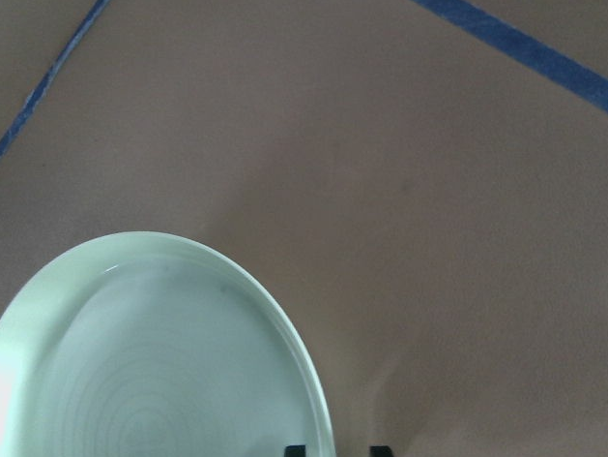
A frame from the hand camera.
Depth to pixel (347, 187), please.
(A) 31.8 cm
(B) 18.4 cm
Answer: (B)
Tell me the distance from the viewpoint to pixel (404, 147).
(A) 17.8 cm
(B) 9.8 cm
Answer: (A)
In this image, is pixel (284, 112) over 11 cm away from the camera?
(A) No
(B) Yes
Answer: (B)
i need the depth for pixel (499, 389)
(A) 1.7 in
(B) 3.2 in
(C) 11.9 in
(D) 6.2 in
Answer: (D)
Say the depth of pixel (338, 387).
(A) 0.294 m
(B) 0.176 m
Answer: (B)
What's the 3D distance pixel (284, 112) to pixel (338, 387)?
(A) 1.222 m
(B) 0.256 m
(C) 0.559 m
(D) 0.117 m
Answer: (D)
